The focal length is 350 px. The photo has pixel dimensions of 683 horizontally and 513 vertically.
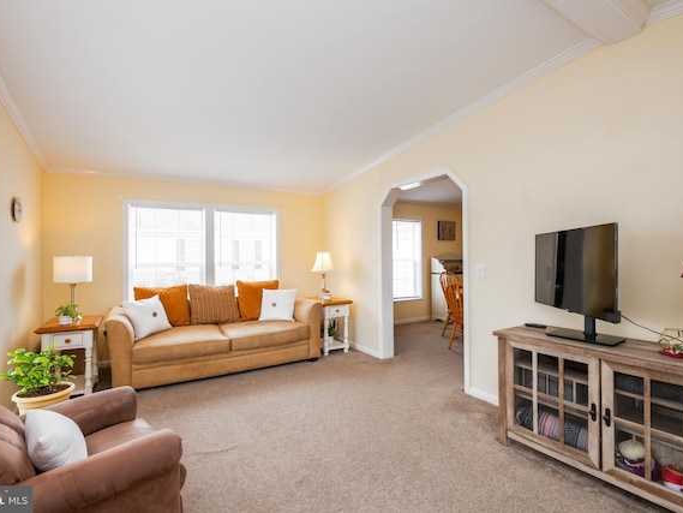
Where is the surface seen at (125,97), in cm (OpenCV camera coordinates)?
(-160, -117, 253)

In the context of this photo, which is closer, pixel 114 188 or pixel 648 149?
pixel 648 149

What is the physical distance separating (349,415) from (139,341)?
221cm

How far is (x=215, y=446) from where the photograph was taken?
7.64 ft

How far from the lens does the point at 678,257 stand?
77.3 inches

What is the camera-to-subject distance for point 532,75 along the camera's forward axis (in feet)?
8.51

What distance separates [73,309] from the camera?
3.31 meters

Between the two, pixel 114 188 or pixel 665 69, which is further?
pixel 114 188

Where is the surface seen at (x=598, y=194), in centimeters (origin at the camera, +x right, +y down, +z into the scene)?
(167, -41, 231)

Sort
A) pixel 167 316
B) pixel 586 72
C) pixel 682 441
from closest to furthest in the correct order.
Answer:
1. pixel 682 441
2. pixel 586 72
3. pixel 167 316

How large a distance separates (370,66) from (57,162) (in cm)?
366

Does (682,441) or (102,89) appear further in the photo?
(102,89)

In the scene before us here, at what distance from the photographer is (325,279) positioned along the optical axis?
17.8ft

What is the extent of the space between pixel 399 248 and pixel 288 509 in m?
5.37

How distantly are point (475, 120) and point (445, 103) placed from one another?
343 millimetres

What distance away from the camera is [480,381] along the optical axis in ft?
10.2

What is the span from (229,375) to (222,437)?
1.36 meters

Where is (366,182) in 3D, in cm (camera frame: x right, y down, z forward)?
(32, -97, 455)

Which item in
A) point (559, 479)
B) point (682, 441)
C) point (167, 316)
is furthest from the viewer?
point (167, 316)

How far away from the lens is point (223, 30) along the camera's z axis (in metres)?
1.91

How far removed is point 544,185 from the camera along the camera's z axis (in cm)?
261

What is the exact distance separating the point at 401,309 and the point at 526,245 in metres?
4.10

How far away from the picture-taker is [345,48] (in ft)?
7.02
